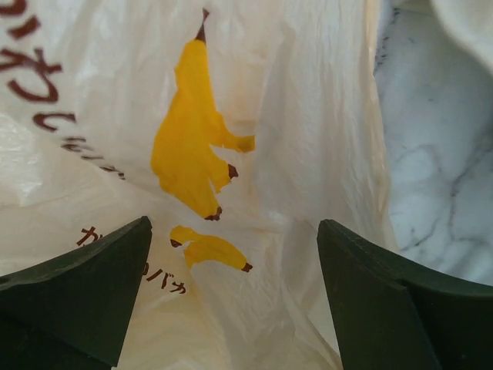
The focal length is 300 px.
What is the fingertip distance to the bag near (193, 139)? 0.057 metres
